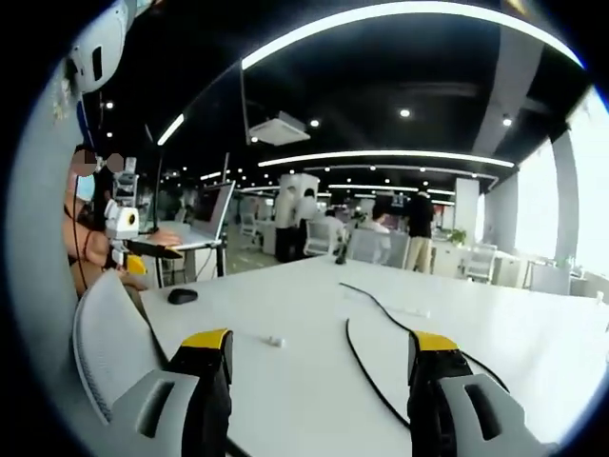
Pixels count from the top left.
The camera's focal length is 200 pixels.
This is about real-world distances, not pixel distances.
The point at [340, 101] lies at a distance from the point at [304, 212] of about 1.93 m.
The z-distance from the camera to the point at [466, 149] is 3.02 m.
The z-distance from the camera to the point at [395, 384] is 0.26 m.
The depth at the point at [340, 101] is 2.50 m.
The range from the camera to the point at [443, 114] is 2.22 m.
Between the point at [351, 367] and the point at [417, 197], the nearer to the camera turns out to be the point at [351, 367].
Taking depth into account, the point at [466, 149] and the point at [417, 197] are 2.07 m apart.
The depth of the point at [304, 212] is 3.40 m.
